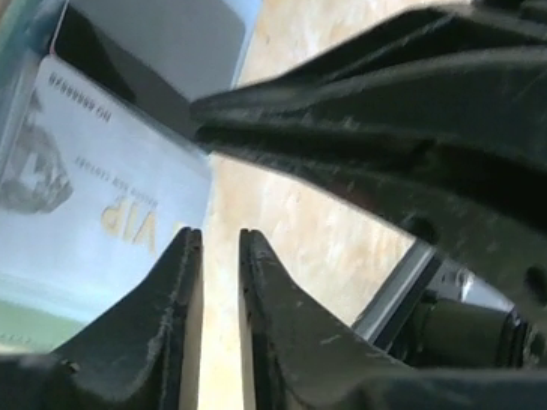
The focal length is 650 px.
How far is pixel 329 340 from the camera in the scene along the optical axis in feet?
0.28

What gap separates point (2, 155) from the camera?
6.03 inches

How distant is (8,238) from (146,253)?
2.12 inches

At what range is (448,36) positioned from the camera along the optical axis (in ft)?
0.58

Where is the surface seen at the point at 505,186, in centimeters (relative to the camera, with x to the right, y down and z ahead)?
(5.0, -0.4, 14.5)

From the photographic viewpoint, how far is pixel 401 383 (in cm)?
3.4

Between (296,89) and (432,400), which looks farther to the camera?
(296,89)

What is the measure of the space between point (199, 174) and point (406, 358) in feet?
0.94

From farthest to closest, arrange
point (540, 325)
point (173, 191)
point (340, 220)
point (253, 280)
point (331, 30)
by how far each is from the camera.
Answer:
point (340, 220) > point (331, 30) > point (173, 191) > point (540, 325) > point (253, 280)

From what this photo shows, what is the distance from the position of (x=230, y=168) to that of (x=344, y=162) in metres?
0.10

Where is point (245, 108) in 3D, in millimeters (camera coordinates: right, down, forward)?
(-8, -27, 182)

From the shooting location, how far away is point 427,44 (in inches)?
7.00

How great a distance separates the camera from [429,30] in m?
0.18

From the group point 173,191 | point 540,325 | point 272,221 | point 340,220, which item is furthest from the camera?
point 340,220

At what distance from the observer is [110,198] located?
18.7 centimetres

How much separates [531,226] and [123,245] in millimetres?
114

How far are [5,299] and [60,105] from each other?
0.05 metres

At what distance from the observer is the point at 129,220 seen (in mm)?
195

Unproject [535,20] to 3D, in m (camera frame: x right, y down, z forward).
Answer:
(0.058, -0.041, 0.147)

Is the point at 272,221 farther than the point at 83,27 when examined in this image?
Yes

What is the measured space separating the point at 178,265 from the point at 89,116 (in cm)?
7.8

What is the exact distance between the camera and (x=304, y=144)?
176 millimetres

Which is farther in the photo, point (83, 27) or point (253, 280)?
point (83, 27)
